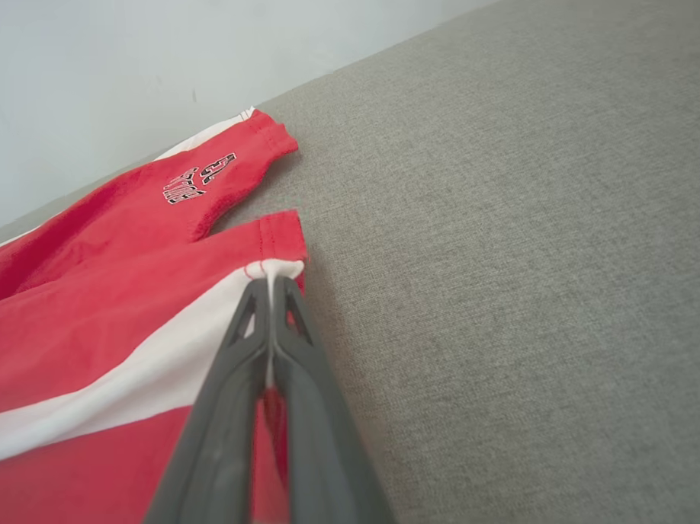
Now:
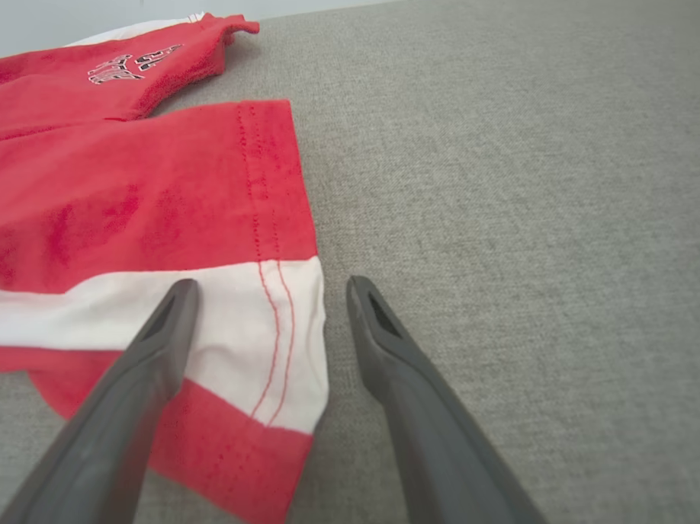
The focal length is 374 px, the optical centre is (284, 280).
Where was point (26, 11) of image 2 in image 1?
[116, 127]
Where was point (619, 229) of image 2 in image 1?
[532, 161]
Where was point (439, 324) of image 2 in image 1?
[421, 238]
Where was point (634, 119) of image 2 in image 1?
[549, 92]
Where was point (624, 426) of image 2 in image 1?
[534, 262]
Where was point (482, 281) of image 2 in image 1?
[445, 210]
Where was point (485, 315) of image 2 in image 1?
[447, 227]
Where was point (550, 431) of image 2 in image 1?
[489, 274]
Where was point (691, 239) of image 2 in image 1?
[582, 155]
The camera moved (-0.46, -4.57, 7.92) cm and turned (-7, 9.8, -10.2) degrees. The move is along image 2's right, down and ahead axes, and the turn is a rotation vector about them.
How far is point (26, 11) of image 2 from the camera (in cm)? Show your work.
In image 1: (116, 127)
Lens distortion: too large to triangulate
Depth by eye ≈ 41.1 cm
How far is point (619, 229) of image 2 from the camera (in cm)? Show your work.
In image 1: (532, 161)
Lens distortion: too large to triangulate
Depth by eye ≈ 11.4 cm
